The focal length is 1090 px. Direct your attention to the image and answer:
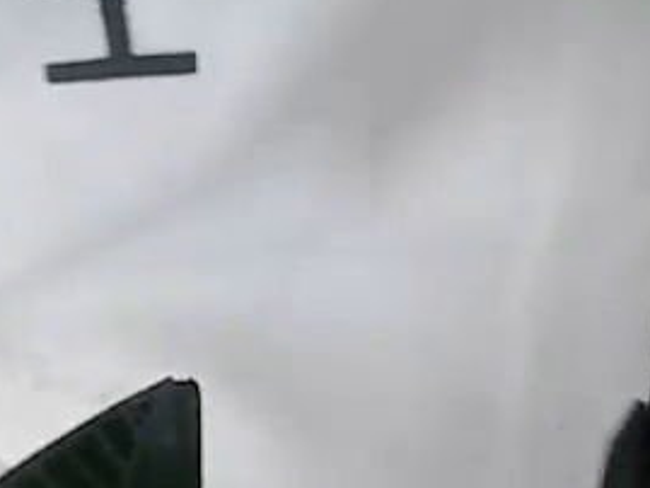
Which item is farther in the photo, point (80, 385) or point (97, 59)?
point (80, 385)

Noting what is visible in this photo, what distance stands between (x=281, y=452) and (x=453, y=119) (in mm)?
66

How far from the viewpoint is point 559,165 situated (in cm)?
15.4

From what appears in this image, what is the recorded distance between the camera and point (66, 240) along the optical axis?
0.532ft

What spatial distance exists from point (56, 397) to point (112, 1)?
69mm

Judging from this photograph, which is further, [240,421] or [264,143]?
[240,421]

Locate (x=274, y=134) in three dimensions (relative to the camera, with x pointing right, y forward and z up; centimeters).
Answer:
(-0.7, 15.2, 1.5)

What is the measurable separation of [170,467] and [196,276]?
0.164ft

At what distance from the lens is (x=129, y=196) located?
0.16m

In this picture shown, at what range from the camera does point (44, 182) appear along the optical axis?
0.515 ft

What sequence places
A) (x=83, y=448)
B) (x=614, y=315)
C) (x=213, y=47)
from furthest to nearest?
(x=614, y=315) > (x=213, y=47) > (x=83, y=448)

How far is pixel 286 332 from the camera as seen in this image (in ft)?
0.56

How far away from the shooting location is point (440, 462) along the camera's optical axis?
18.3cm

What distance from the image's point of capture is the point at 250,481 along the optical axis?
0.19m

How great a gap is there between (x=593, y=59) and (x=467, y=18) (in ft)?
0.06

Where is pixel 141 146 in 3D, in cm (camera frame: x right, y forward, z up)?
(-2.6, 15.4, 1.4)

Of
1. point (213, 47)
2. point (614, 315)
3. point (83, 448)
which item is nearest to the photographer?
point (83, 448)

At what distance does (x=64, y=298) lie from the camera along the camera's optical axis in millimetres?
168

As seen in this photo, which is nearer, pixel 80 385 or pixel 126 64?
pixel 126 64

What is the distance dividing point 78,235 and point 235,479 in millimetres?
53

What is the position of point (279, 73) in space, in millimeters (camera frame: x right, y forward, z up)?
(-6, 148, 23)

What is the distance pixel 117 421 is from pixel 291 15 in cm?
5.8

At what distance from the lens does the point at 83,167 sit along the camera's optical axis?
15.6 centimetres
